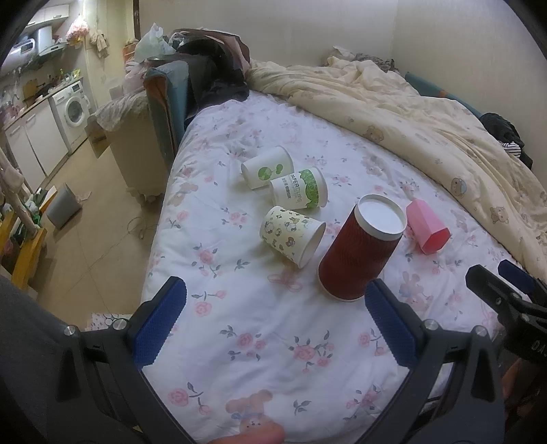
<question>Hauling the pink faceted cup at 427,227 over to the yellow cartoon cup at 292,236, which side of the pink faceted cup at 427,227 is the leading side, right or left?</question>
<answer>left</answer>
<question>If the camera were level and pointing due north, would the dark red ribbed paper cup at 359,253 be toward the west or east?</question>
<answer>east</answer>
<question>Is the strip of image to the left of the dark red ribbed paper cup at 359,253 wider than the strip to its right?</question>
<answer>yes</answer>
<question>Suppose the yellow cartoon cup at 292,236 leans over sideways onto the pink faceted cup at 427,227. Which side of the yellow cartoon cup at 292,236 should be propped, right or left, camera's view?</question>
<answer>right</answer>
